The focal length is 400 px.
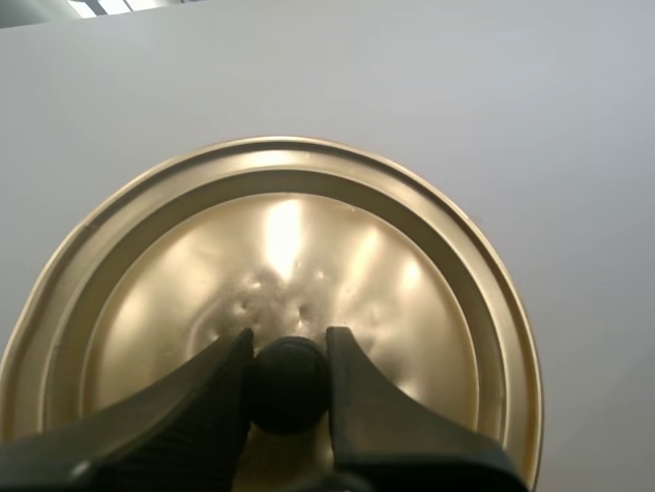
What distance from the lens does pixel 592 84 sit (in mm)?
401

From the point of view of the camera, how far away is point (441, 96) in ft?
1.298

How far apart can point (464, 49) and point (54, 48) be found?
398 mm

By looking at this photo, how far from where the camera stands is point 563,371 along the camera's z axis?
0.418 meters

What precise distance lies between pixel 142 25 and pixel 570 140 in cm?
44.2

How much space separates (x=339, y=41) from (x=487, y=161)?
18.9 centimetres

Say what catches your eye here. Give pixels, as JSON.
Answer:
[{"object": "gold lid", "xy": [274, 266]}]

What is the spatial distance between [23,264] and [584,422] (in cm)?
58.7

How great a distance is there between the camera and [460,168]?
40.2 centimetres

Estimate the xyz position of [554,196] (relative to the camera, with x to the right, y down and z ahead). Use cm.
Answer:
(23.3, -5.1, 40.8)

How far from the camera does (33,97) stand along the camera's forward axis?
1.252ft

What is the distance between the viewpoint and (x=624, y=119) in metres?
0.405

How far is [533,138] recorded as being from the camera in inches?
15.84

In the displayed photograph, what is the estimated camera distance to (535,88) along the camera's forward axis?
0.399m

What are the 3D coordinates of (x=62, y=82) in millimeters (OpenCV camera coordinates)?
(-254, -157, 384)
